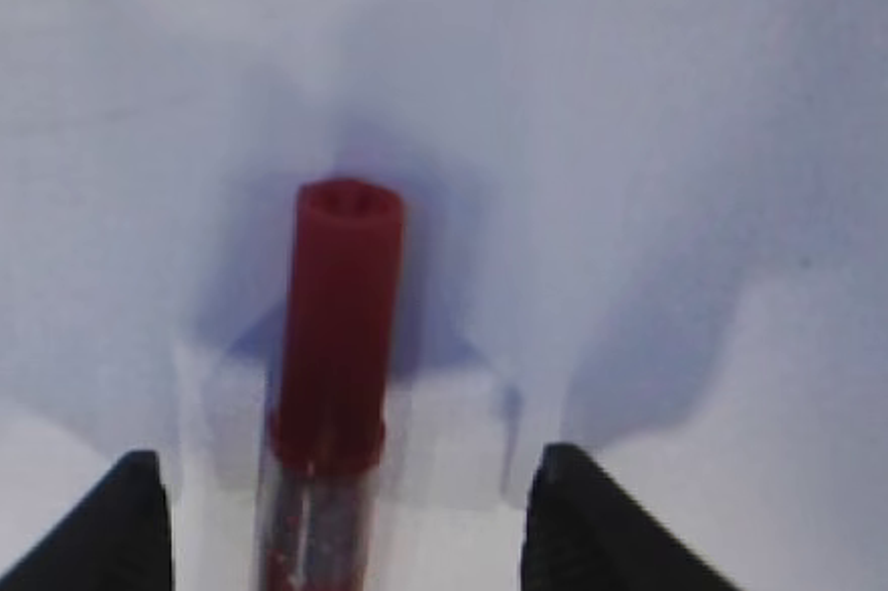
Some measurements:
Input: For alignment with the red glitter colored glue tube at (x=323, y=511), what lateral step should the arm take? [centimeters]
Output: About 0.2 centimeters left, I think.
